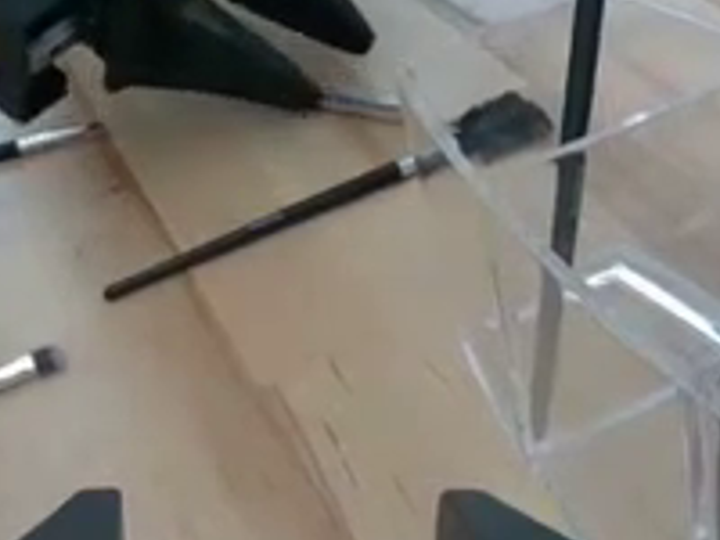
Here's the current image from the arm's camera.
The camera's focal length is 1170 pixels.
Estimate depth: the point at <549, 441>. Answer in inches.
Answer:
Depth: 11.3 inches.
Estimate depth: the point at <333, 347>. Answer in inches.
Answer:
Depth: 13.0 inches.
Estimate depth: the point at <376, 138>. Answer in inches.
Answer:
Depth: 16.3 inches.
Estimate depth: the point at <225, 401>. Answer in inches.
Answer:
Depth: 12.7 inches.
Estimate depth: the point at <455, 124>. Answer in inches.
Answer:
Depth: 16.0 inches.
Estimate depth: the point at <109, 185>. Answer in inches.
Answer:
Depth: 16.9 inches.
